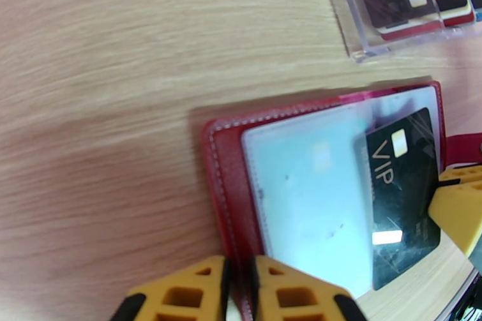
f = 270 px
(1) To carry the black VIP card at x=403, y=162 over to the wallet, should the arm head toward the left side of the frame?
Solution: yes
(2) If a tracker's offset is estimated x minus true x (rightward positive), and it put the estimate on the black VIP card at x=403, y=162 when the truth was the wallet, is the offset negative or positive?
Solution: positive
